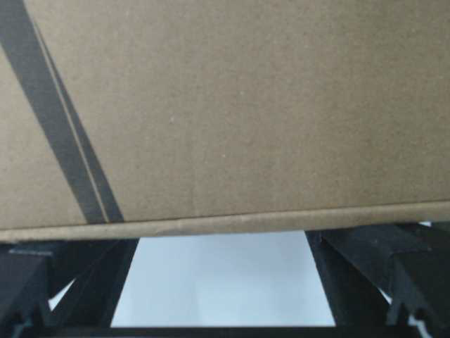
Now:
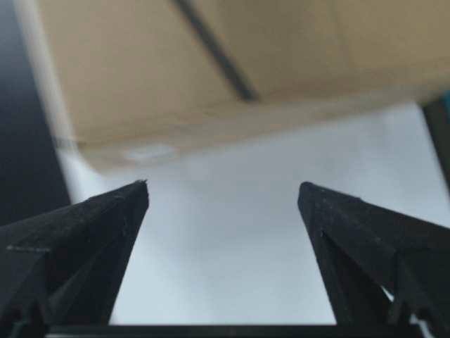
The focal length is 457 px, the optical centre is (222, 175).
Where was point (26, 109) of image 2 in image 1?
out of view
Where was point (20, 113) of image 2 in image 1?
out of view
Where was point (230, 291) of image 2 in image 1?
[139, 322]
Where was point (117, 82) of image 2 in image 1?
out of view
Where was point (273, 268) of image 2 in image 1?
[198, 302]
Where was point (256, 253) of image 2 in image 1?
[179, 282]
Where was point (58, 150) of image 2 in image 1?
out of view
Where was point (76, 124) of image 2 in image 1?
out of view
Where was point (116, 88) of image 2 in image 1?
out of view
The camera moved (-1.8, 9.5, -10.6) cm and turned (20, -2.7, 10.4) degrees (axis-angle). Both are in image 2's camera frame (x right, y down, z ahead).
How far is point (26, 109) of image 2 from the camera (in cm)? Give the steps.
Same point in image 1: out of view, so can't triangulate
Estimated depth ≈ 32.6 cm
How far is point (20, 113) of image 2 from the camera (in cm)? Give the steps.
Same point in image 1: out of view, so can't triangulate
Estimated depth ≈ 32.5 cm
